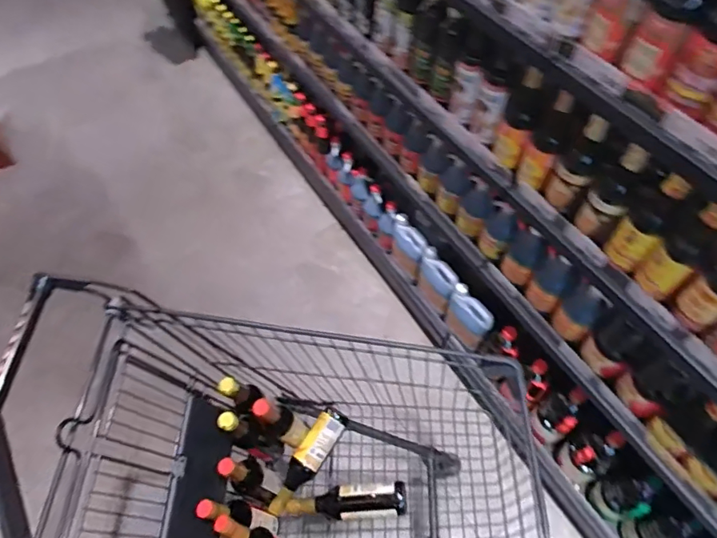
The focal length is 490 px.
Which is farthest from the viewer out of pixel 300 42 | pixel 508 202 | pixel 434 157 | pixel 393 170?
pixel 300 42

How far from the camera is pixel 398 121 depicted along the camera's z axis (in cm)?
132.6

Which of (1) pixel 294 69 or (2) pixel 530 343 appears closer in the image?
(2) pixel 530 343

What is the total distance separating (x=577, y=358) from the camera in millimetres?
1093

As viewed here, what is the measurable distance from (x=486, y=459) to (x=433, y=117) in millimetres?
765

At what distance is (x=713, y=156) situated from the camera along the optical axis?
0.626m

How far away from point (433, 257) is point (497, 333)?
295mm

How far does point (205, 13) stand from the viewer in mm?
2277

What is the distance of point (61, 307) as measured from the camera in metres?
1.507

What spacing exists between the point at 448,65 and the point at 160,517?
99.6 cm

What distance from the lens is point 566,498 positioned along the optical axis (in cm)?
132.9

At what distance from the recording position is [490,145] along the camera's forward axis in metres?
1.013

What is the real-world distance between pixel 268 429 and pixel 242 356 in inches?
6.66

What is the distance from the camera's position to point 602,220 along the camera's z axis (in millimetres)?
848

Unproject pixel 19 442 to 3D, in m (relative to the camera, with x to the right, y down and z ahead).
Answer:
(-1.030, 0.527, 1.483)

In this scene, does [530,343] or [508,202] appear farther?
[530,343]

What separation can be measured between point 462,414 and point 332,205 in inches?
42.51

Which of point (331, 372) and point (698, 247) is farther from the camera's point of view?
point (331, 372)

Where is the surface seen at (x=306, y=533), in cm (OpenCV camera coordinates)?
(-11.0, 55.4, 102.1)

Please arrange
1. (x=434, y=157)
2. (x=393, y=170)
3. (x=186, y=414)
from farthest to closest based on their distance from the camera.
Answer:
1. (x=393, y=170)
2. (x=434, y=157)
3. (x=186, y=414)

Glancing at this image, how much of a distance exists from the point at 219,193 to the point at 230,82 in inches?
26.41

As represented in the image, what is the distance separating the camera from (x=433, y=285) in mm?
1501

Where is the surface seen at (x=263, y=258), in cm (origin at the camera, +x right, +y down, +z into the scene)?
(-39.6, -4.2, 203.5)
